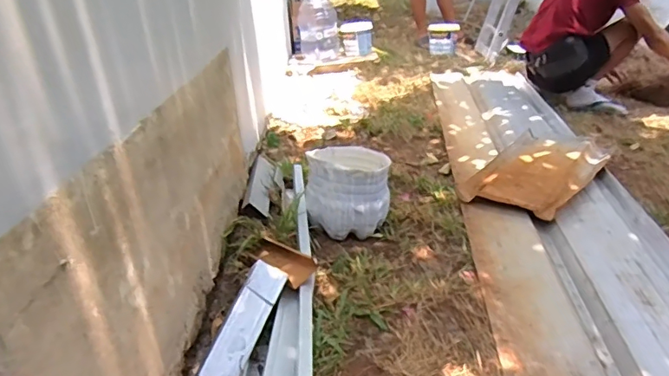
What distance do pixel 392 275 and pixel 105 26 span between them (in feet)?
2.865

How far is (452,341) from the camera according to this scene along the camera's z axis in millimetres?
1044

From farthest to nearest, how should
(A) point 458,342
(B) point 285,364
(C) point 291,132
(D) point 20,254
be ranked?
1. (C) point 291,132
2. (A) point 458,342
3. (B) point 285,364
4. (D) point 20,254

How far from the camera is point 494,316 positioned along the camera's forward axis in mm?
1130

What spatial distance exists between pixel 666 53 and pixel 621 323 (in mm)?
1557

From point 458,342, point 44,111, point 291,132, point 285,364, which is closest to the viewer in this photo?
point 44,111

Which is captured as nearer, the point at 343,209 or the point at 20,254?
the point at 20,254

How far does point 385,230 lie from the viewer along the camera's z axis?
1482 mm

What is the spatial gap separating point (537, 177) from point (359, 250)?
643 millimetres

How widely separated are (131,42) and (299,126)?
1526mm

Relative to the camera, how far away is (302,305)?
42.54 inches

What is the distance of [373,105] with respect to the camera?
239.7 cm

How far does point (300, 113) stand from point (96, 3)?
1.751m

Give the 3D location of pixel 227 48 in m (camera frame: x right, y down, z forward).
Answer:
(-0.308, -0.400, 1.445)

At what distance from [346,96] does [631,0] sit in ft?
4.285

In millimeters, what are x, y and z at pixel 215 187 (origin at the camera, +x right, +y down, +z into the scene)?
(-297, -1, 1251)

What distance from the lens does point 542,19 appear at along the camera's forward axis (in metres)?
2.212

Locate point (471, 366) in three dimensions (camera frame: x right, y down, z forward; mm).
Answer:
(268, 348, 987)

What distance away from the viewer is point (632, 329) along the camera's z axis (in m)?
1.040

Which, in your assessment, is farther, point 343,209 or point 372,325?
point 343,209

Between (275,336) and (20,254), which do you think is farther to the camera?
(275,336)

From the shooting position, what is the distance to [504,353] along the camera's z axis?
1026 mm

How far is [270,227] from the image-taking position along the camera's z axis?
1419 millimetres
